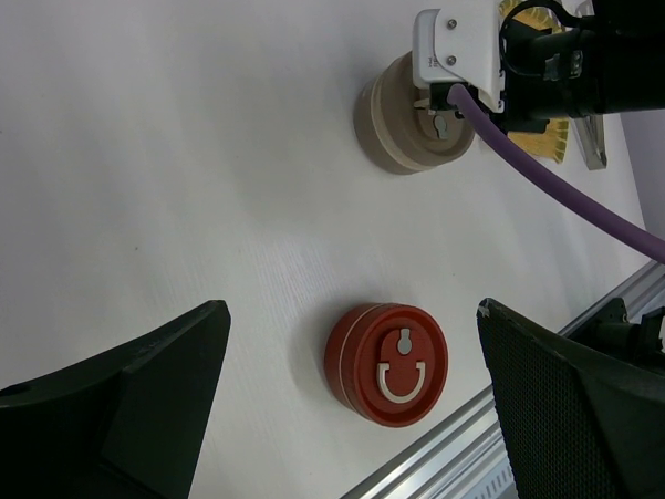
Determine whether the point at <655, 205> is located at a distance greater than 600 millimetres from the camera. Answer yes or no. Yes.
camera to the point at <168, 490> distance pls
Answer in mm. 104 millimetres.
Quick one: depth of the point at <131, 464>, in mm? It's about 87 millimetres away.
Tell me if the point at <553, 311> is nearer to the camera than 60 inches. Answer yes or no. Yes.
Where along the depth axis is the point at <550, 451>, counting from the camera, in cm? Roughly 9.2 centimetres.
